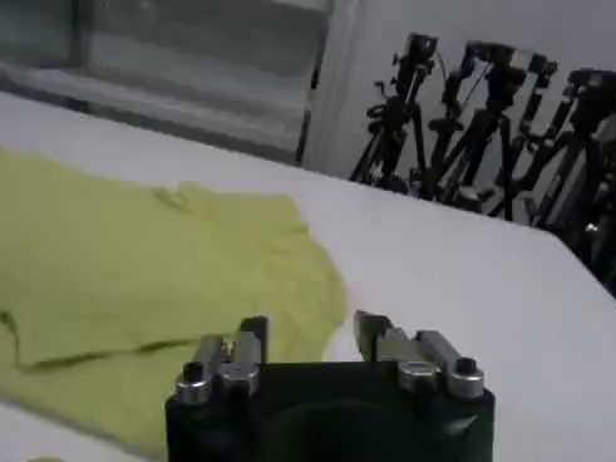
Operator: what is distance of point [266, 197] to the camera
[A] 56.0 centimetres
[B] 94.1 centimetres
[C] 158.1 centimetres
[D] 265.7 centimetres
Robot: [A]
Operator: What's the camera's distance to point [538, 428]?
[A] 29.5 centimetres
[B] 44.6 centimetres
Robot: [A]
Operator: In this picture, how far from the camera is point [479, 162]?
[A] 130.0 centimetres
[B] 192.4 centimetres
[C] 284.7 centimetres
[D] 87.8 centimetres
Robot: [A]
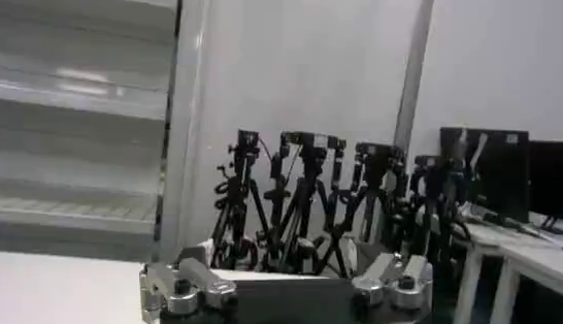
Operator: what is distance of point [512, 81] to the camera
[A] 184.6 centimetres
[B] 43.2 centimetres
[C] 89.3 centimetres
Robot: [A]
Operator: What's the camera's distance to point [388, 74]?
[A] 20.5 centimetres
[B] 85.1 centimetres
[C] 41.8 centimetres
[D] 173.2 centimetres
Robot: [D]
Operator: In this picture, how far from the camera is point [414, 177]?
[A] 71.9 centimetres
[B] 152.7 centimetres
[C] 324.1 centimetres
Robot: [B]
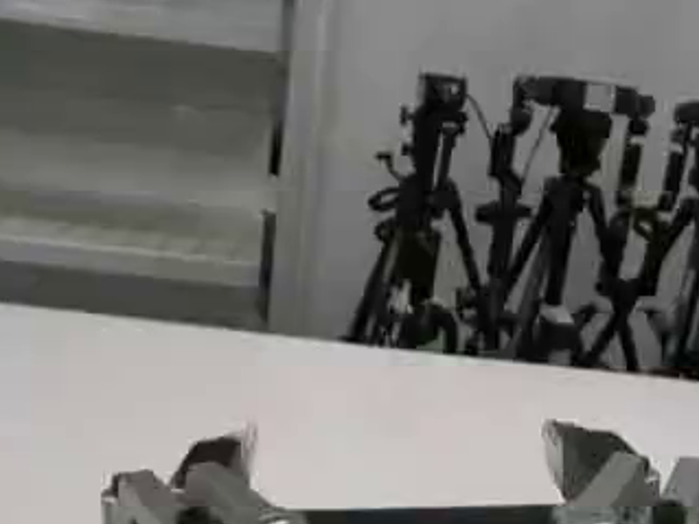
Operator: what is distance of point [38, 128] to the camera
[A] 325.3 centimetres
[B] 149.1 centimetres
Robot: [B]
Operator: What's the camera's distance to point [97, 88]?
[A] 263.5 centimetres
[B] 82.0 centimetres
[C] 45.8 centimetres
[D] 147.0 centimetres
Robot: [D]
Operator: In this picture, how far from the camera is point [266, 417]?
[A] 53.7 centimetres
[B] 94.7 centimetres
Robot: [A]
